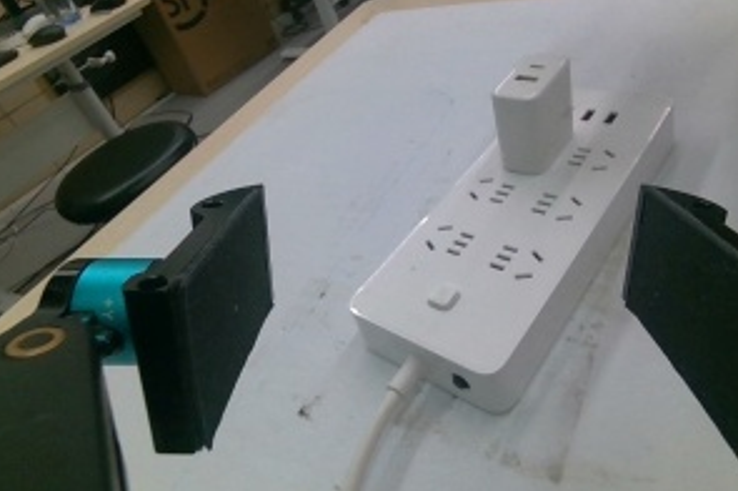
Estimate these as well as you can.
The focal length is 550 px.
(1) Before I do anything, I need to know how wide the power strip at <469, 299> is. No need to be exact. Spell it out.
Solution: Eighty-eight millimetres
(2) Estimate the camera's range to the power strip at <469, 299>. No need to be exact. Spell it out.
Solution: Two hundred forty-six millimetres
